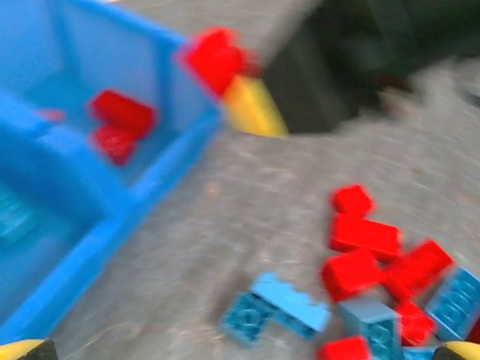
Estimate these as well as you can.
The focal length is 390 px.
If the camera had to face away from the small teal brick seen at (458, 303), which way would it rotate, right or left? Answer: Left
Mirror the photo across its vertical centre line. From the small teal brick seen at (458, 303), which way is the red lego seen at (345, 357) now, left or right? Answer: Right
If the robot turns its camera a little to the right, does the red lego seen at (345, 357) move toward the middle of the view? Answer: Yes
